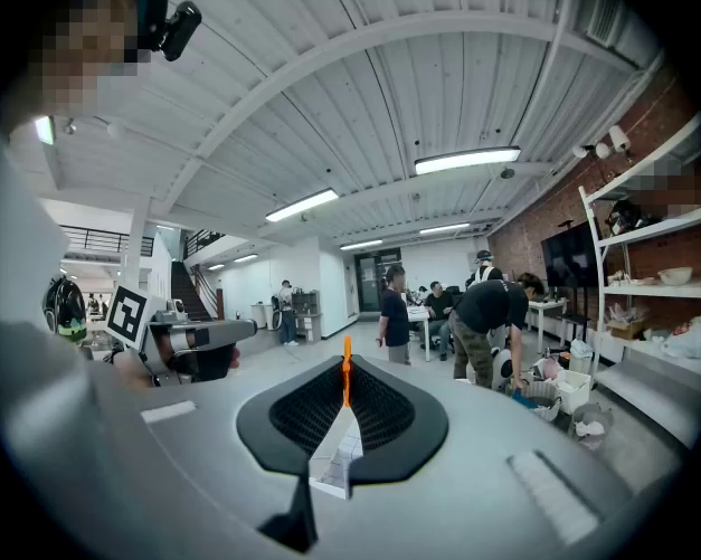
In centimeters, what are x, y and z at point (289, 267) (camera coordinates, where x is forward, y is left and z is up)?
(471.0, 178.5, 35.3)

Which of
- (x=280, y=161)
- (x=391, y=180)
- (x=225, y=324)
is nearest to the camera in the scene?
(x=225, y=324)

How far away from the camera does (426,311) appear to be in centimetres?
284.5

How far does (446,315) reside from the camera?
2692mm

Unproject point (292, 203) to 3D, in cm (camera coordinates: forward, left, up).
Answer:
(206.2, 77.7, 101.5)

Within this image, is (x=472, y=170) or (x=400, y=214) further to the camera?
(x=400, y=214)

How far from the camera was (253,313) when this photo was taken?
15.595 feet

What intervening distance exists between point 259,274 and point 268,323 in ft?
5.681

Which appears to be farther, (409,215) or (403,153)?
(409,215)

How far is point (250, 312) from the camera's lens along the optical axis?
5.248m

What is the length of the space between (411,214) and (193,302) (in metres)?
6.884

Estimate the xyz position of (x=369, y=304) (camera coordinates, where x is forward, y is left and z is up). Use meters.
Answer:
(5.460, -0.623, -0.807)

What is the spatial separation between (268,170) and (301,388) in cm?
252.3

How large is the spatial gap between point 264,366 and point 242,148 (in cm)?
333.9

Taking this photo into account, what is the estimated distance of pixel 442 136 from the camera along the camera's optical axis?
55.84 inches

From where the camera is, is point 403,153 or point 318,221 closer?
point 403,153

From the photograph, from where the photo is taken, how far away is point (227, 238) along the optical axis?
4.060 m

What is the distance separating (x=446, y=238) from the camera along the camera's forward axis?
4.761 meters

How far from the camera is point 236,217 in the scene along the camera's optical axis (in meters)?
2.886

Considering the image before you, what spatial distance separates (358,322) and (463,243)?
4357 mm

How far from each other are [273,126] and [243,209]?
1912 millimetres

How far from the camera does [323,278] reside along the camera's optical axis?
14.556 feet

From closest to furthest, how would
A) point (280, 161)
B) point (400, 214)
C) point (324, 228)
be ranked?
point (280, 161) → point (400, 214) → point (324, 228)
